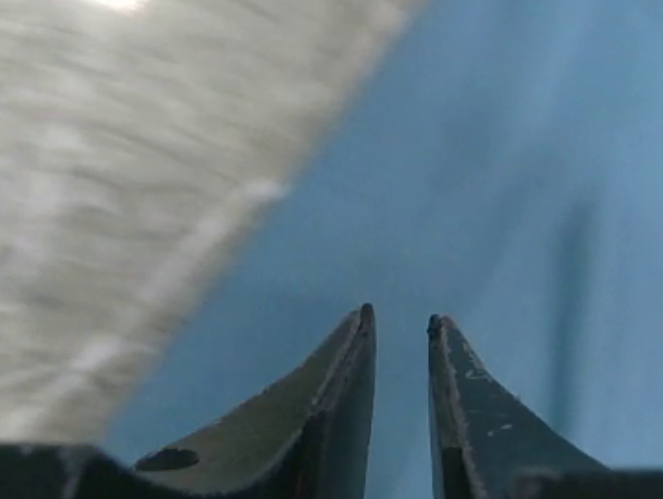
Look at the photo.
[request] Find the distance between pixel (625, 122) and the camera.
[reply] 27.4 centimeters
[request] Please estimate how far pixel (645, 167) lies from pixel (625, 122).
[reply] 2.2 centimeters
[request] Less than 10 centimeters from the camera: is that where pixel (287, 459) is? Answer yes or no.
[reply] yes
